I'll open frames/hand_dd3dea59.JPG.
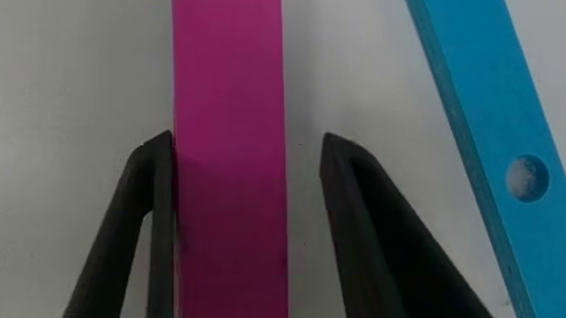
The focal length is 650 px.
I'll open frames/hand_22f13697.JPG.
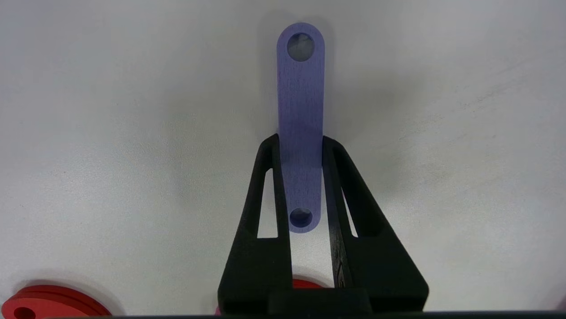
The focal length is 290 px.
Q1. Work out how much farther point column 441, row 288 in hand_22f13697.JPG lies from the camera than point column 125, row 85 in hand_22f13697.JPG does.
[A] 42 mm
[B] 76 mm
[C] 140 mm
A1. [A] 42 mm

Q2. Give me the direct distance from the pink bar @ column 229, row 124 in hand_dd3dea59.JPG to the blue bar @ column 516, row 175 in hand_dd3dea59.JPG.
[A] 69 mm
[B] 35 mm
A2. [A] 69 mm

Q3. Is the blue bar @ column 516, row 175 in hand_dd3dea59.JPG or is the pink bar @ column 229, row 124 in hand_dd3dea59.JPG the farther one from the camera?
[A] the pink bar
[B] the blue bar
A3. [B] the blue bar

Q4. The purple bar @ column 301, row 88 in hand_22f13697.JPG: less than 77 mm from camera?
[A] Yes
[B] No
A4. [B] No

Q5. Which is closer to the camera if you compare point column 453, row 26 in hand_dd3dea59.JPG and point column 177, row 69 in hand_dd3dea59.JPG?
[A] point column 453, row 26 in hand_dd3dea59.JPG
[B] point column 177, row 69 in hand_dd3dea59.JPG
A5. [B] point column 177, row 69 in hand_dd3dea59.JPG

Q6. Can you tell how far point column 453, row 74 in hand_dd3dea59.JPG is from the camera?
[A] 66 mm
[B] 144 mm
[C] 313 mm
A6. [B] 144 mm

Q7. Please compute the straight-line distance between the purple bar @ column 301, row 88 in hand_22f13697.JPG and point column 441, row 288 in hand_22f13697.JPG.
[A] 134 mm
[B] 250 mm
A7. [A] 134 mm

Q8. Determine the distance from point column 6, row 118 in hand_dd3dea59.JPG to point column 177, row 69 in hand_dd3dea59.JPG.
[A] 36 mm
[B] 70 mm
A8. [A] 36 mm

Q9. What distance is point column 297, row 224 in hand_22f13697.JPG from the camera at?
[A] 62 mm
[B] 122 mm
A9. [B] 122 mm

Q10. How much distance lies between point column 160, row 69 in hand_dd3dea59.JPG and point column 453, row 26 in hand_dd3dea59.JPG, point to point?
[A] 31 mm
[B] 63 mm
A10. [B] 63 mm

